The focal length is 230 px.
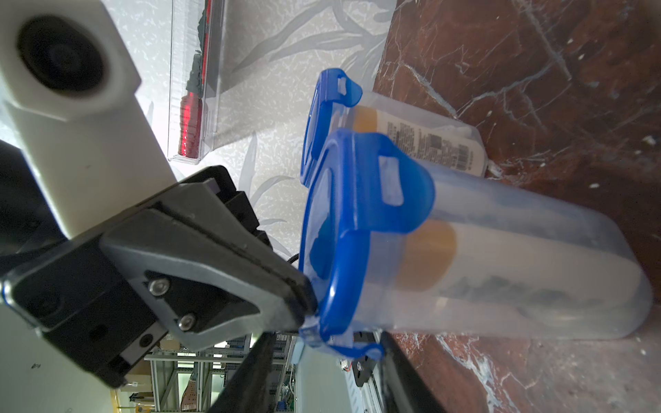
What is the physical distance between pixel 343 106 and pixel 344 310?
129mm

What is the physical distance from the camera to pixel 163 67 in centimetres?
49.9

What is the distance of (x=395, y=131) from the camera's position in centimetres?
17.4

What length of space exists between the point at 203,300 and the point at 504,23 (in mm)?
299

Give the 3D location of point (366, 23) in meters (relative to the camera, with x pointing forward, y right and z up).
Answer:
(0.513, 0.096, 0.380)

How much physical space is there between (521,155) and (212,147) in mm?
589

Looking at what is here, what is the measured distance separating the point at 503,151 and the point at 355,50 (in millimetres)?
461

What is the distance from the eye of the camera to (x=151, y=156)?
0.116 metres

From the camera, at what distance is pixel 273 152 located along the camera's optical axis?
0.604 meters

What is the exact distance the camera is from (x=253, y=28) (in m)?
0.494

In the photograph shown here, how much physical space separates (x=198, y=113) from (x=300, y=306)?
19.35 inches

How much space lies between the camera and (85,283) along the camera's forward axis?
0.089m

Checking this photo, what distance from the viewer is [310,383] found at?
60.2 centimetres

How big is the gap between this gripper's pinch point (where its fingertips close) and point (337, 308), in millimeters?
36

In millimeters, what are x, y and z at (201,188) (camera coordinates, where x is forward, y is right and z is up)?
(112, -59, 9)

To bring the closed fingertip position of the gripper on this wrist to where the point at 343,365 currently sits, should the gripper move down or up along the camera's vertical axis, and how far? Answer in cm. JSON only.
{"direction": "down", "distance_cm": 19.3}

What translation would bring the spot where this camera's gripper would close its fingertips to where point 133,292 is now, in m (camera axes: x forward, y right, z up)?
(0.009, -0.086, 0.015)

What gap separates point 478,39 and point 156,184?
0.299 m

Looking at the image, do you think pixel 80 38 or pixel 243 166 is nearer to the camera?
pixel 80 38

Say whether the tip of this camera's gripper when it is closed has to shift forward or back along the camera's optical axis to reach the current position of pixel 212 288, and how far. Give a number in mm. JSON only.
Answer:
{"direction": "forward", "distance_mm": 18}

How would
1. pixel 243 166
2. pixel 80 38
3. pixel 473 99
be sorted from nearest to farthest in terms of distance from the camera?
1. pixel 80 38
2. pixel 473 99
3. pixel 243 166

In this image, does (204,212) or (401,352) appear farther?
(204,212)

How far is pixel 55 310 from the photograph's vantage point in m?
0.083

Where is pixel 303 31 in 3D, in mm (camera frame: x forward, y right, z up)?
(506, -42, 359)

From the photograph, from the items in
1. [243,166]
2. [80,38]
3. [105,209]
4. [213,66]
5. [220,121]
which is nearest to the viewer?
[80,38]

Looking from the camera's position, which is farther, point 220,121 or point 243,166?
point 243,166

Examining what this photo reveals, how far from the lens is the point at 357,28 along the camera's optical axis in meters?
0.514
